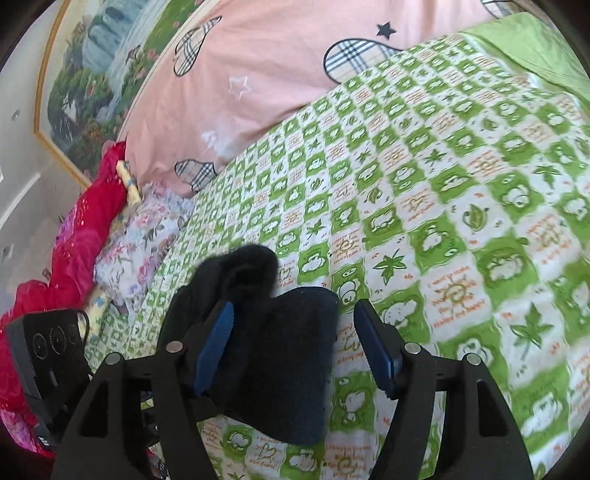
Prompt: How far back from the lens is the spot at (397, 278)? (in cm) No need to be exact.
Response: 15

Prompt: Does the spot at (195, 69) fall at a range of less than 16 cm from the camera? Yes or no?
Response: No

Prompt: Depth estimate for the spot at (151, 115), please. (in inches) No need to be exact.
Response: 20

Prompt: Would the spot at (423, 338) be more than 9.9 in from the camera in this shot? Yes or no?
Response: No

